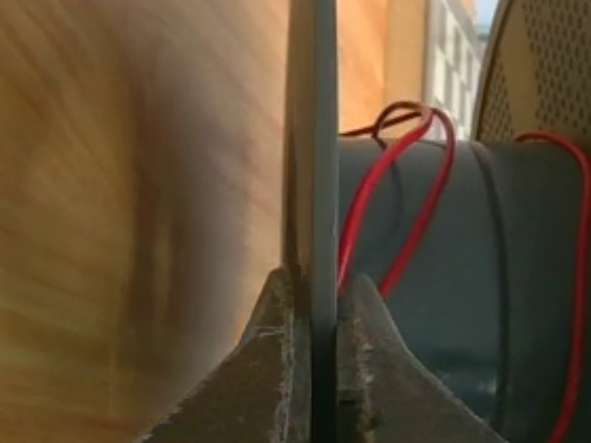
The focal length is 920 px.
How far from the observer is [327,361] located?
110mm

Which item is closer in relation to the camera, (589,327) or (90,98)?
(589,327)

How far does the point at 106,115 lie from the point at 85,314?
5.0 centimetres

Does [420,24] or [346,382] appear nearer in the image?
[346,382]

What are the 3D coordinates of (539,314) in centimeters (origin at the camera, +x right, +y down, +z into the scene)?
(5.2, 2.0, 19.3)

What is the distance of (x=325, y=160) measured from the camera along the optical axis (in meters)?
0.12

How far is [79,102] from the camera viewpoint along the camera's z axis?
0.22 metres

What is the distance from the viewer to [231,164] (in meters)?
0.31

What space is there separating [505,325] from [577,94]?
5.5 centimetres

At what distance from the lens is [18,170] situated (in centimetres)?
19.9

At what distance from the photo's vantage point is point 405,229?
0.20 meters

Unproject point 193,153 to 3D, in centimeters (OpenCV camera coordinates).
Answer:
(-3.1, -2.1, 28.4)

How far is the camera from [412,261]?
7.84 inches

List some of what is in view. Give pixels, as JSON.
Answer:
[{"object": "thin red cable", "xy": [361, 200]}]

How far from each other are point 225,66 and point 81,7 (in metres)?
0.09

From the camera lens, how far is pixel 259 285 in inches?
13.36

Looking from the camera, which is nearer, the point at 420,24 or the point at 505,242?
the point at 505,242
